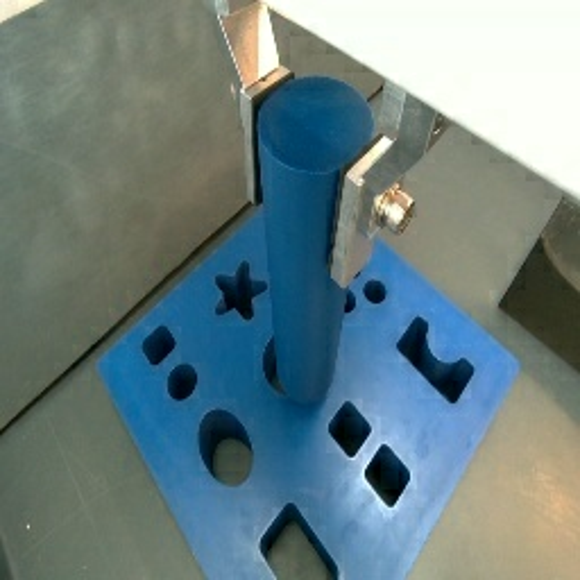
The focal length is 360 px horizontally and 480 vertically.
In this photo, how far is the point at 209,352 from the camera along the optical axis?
27.5cm

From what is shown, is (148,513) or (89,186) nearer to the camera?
(148,513)

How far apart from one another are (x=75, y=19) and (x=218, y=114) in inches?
5.50

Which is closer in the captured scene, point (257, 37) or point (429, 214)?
point (257, 37)

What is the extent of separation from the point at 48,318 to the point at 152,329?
10.8 cm

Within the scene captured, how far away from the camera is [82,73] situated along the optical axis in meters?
0.311

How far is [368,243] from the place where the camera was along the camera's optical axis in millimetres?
132

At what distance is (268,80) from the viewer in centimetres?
13.5

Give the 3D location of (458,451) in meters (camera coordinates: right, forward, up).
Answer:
(0.117, 0.234, -0.080)

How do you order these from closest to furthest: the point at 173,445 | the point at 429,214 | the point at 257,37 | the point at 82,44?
the point at 257,37
the point at 173,445
the point at 82,44
the point at 429,214

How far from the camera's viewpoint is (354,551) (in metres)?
0.212

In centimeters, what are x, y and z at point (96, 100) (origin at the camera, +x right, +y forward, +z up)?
(-17.0, 31.9, 13.1)

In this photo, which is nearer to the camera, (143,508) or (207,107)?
(143,508)

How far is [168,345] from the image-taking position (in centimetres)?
30.2

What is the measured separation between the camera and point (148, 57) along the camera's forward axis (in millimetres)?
339

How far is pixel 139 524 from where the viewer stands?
0.270m

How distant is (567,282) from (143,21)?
1.335 ft

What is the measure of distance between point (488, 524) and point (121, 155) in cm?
38.8

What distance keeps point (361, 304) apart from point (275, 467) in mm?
118

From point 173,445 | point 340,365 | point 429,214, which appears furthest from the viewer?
point 429,214

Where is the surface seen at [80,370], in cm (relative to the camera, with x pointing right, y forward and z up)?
(-19.0, 33.0, -5.5)

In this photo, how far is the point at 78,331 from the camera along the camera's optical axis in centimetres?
32.7

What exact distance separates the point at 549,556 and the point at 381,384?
147mm
